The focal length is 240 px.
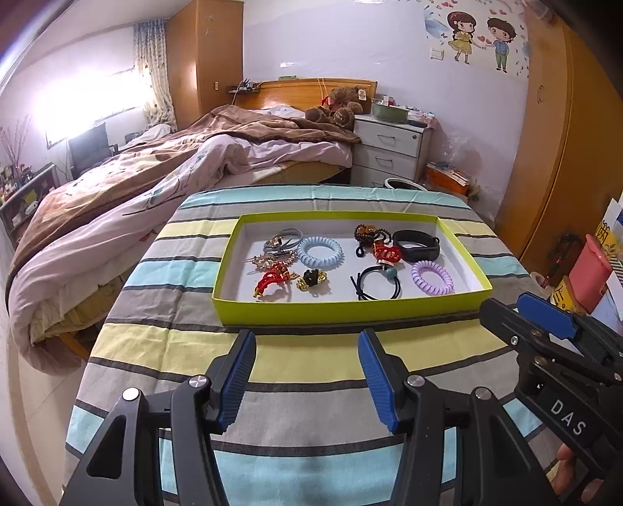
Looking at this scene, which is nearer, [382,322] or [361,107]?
[382,322]

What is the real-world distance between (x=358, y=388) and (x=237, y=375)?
4.52 inches

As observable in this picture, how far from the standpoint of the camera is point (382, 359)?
90 mm

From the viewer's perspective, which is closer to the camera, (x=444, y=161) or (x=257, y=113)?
(x=444, y=161)

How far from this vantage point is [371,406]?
155 mm

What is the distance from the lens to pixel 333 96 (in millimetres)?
1231

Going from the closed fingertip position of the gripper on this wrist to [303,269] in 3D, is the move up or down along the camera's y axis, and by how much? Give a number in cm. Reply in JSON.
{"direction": "up", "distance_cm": 3.8}

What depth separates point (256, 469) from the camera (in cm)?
11.7

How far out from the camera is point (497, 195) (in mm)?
1212

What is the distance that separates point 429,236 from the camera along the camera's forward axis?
11.54 inches

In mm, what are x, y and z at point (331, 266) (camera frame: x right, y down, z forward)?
(26, -7, 268)

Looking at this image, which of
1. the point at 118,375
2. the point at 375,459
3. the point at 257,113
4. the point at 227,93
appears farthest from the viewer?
the point at 227,93

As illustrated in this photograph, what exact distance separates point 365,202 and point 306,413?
34.5 centimetres

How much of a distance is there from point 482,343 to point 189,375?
276mm

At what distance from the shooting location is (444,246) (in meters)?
0.293

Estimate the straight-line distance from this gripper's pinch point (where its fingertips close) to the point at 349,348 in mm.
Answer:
78

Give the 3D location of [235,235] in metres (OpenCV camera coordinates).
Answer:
(-0.087, -0.044, 0.272)

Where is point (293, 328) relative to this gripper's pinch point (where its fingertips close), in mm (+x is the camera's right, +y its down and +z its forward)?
(-13, 15, 76)

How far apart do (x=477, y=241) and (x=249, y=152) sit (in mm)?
840

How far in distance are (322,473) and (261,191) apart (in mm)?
411

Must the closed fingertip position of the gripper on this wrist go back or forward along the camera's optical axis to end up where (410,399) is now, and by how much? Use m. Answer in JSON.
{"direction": "back", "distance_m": 0.060}

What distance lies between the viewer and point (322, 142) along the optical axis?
1.071 meters

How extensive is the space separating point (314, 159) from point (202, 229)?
2.820 ft

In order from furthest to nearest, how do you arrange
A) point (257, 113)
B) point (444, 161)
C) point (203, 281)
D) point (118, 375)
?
point (257, 113) → point (444, 161) → point (203, 281) → point (118, 375)

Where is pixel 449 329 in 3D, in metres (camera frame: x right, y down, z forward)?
(0.140, 0.057, 0.205)

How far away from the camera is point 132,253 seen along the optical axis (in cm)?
52.9
